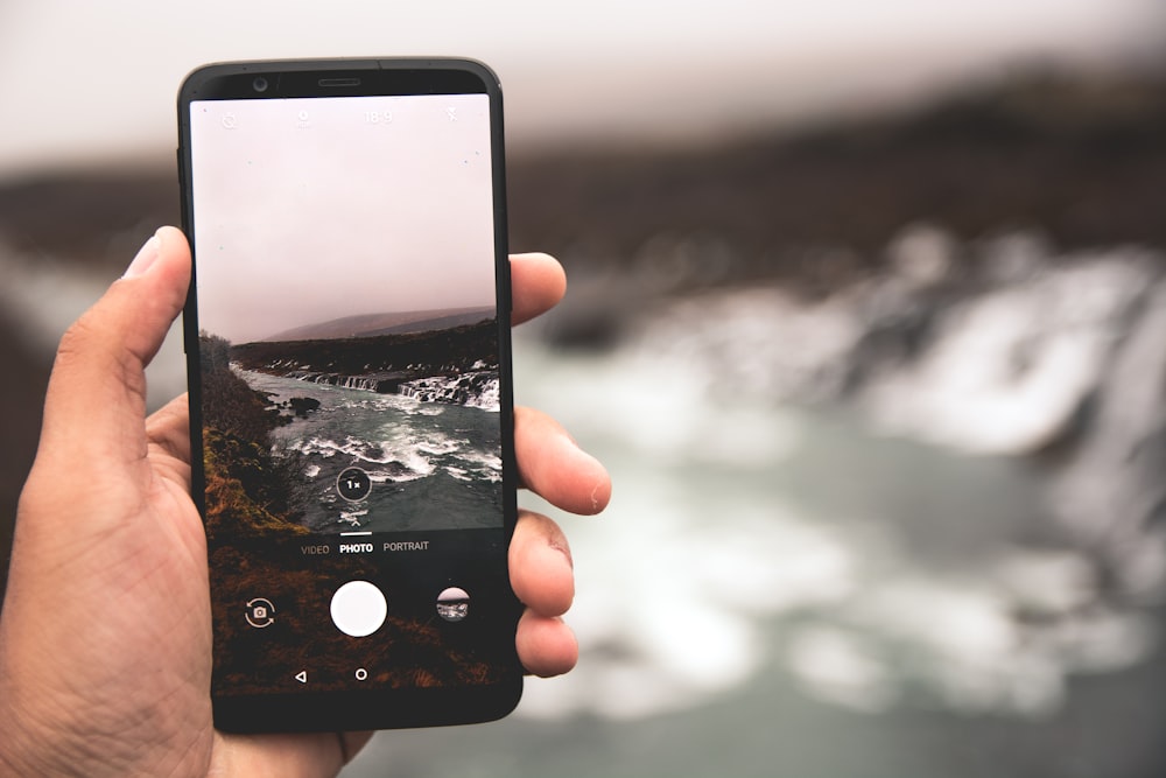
Tell me how long the black smartphone at pixel x=351, y=390 is, end to end.
0.155 m
How much jaw opening does the black smartphone at pixel x=351, y=390 require?
0.074 m
How far does the black smartphone at pixel x=351, y=390 lie from the point of view of this shot?
0.260 m
